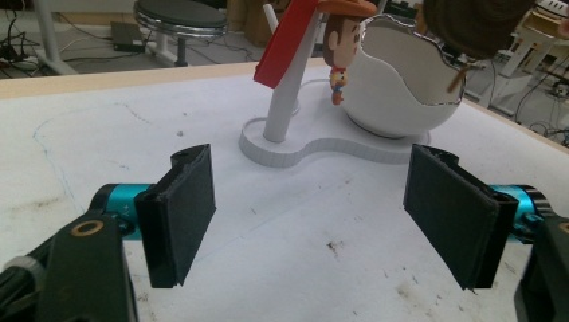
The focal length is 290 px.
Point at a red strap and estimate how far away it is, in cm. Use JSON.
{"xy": [281, 48], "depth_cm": 20.0}
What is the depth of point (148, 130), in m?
0.245
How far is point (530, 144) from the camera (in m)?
0.465
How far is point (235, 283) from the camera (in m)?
0.159
